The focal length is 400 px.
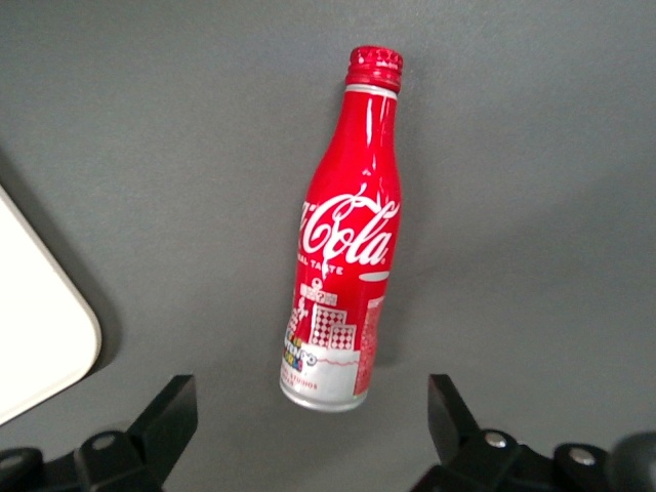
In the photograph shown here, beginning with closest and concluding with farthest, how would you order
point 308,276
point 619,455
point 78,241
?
point 308,276 → point 78,241 → point 619,455

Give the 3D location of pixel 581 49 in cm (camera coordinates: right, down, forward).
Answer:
(14.1, -11.2, 22.2)

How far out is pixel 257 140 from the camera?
23.0 centimetres

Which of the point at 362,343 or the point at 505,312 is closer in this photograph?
the point at 362,343

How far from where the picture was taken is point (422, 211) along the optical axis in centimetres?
23.8

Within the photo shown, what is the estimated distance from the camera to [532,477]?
3.53 inches

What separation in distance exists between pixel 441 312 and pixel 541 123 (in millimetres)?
127

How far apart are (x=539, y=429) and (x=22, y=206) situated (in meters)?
0.361

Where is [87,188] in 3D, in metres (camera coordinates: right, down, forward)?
(-0.147, -0.035, 0.235)

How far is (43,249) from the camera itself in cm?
23.9

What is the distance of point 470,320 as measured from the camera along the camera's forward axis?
0.821 ft

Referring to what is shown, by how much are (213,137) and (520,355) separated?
235mm

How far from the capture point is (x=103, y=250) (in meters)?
0.242

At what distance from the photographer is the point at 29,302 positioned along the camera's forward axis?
244 millimetres

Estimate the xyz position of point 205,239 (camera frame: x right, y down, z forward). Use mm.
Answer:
(-78, -4, 241)

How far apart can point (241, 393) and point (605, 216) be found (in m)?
0.255

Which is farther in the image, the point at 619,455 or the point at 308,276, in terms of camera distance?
the point at 619,455

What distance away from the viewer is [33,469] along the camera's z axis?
91 mm

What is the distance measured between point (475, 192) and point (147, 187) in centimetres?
19.6

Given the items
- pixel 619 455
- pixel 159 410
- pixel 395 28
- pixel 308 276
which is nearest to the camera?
pixel 159 410

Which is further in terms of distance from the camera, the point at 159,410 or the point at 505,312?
the point at 505,312

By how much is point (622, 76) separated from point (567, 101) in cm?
3.4

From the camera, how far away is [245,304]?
0.814 feet
